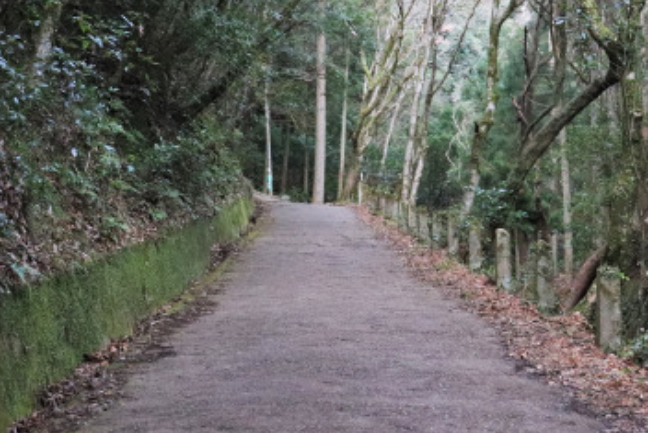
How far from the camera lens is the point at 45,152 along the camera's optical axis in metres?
8.87

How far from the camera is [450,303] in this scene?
12017 millimetres

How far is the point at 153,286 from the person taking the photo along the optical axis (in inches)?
435

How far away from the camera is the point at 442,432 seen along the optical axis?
6017 millimetres

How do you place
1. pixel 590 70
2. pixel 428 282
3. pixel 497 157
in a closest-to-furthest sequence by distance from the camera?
1. pixel 428 282
2. pixel 590 70
3. pixel 497 157

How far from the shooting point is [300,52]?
109ft

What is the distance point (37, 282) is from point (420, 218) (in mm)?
13397

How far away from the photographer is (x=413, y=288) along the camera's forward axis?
1339 centimetres

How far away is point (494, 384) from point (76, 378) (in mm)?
3727

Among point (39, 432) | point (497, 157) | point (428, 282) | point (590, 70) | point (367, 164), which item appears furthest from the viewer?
point (367, 164)

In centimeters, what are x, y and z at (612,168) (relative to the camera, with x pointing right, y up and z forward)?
(656, 111, 1921)

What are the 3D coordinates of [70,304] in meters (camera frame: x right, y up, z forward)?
(-2.36, -0.82, 7.66)

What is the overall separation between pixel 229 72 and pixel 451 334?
908 cm

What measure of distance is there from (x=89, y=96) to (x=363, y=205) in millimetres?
24153

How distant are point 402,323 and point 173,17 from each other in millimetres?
7862

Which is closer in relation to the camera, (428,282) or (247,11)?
(428,282)

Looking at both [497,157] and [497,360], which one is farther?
[497,157]

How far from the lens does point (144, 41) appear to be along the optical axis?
49.7 feet

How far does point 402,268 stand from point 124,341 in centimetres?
769

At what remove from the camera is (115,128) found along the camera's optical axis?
33.1 ft

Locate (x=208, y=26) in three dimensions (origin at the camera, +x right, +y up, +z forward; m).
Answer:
(-2.18, 3.59, 15.41)

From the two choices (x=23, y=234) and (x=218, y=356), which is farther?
(x=218, y=356)

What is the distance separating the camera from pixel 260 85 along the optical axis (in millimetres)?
25198
